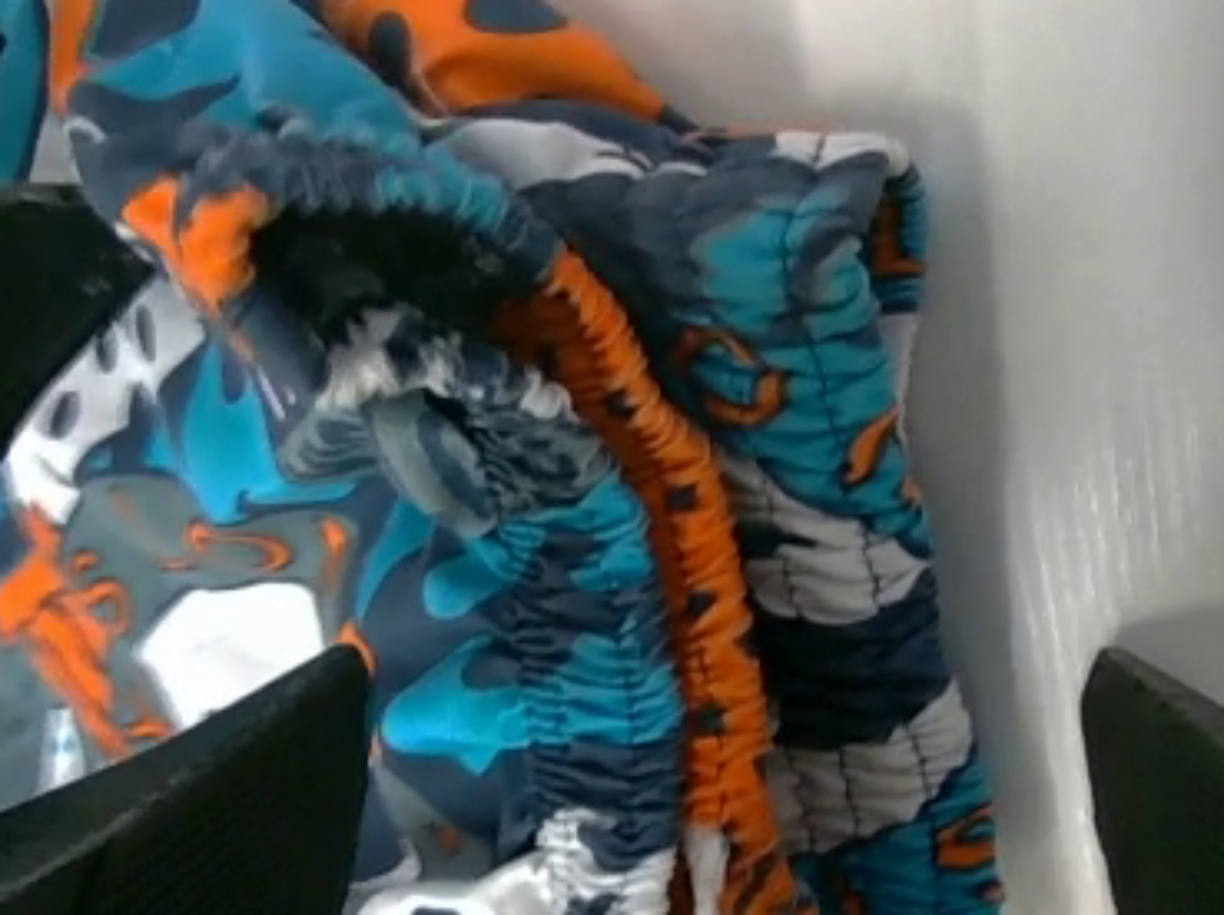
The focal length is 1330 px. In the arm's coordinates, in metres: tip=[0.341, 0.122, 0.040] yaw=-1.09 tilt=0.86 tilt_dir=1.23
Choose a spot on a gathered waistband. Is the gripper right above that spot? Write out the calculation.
Gathered waistband: at (648, 601)
Spot straight below the gripper: (696, 691)
Gap right in the image ≈ 0.000 m
Gap up in the image ≈ 0.013 m
Image right, in the arm's axes = (cos(yaw), sin(yaw)) = (cos(-1.09), sin(-1.09)) = (0.462, -0.887)
Image up, in the arm's axes = (-sin(yaw), cos(yaw)) = (0.887, 0.462)
Move = gap right × image right + gap up × image up = 0.000 × (0.462, -0.887) + 0.013 × (0.887, 0.462) = (0.012, 0.006) m
Target = tip + move = (0.341, 0.122) + (0.012, 0.006) = (0.353, 0.128) m
Distance to move = √(0.012² + 0.006²) = 0.013 m
Lined up (within 0.02 m)? 0.013 < 0.02, so yes
